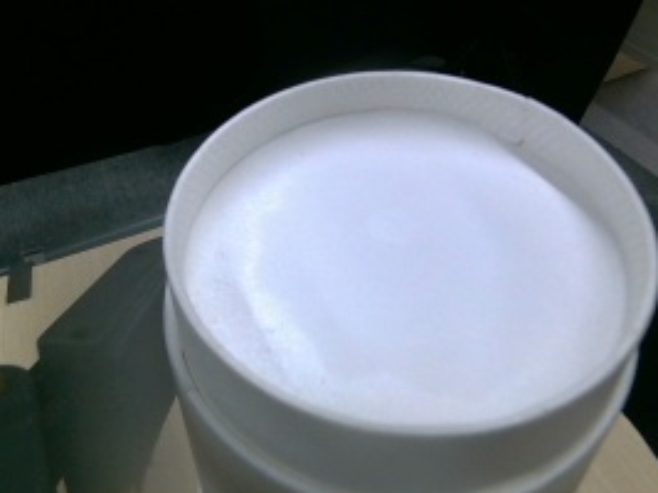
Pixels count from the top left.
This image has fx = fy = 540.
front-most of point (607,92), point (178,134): Point (178,134).
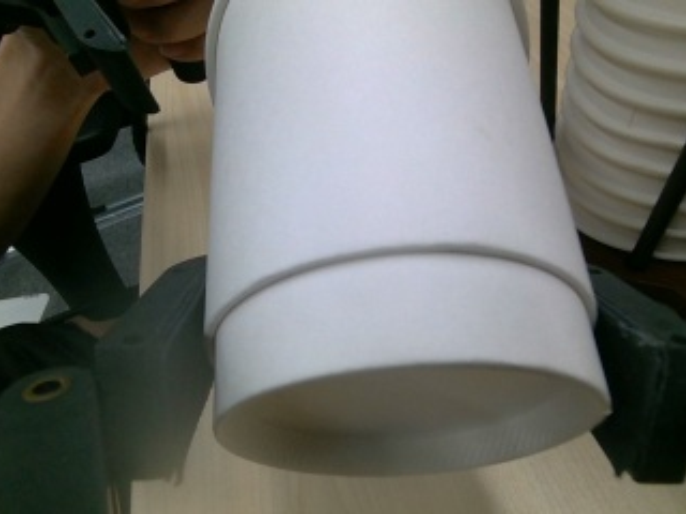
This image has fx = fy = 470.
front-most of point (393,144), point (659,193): Point (393,144).
